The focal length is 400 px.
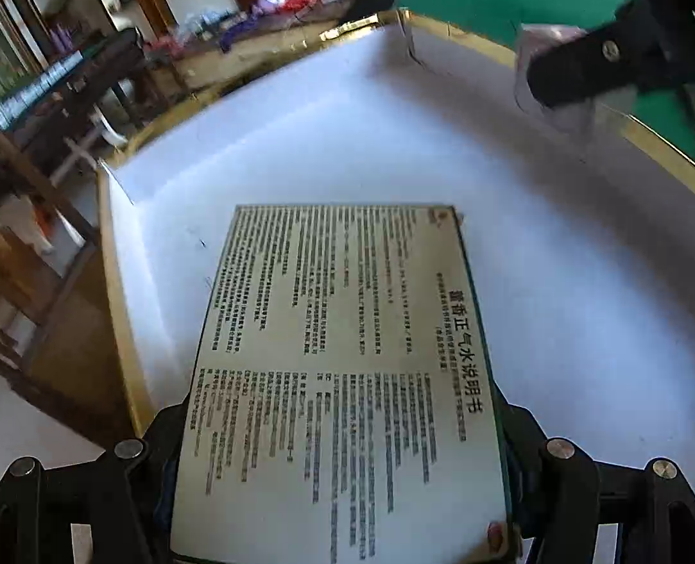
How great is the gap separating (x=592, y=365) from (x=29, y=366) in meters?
0.835

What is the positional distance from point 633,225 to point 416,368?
0.471ft

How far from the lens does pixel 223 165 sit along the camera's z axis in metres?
0.234

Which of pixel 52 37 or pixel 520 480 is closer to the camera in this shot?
pixel 520 480

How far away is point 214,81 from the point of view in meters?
1.962

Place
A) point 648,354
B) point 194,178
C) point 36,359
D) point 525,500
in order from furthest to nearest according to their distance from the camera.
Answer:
1. point 36,359
2. point 194,178
3. point 648,354
4. point 525,500

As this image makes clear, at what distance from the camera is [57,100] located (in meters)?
0.981

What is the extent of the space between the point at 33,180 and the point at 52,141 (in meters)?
0.634

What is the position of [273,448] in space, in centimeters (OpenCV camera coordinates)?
(-1.5, 3.3, 7.3)

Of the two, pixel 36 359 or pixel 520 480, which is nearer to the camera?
pixel 520 480

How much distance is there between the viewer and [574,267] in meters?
0.149

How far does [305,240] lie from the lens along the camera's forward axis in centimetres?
10.8

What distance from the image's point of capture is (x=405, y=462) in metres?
0.072

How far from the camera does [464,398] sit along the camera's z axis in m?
0.082

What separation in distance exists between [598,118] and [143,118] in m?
2.542

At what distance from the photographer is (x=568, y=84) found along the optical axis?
93 mm

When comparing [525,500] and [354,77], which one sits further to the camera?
[354,77]

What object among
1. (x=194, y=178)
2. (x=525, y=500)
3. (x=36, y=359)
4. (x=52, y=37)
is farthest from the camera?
(x=52, y=37)

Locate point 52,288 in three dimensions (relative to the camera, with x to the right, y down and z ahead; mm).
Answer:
(-601, 17, 641)

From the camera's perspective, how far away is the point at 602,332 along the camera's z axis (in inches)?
5.21

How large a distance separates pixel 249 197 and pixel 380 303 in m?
0.143

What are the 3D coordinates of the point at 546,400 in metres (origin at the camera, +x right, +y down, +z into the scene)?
(0.072, 0.044, 0.126)

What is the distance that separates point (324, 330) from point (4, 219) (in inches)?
83.60
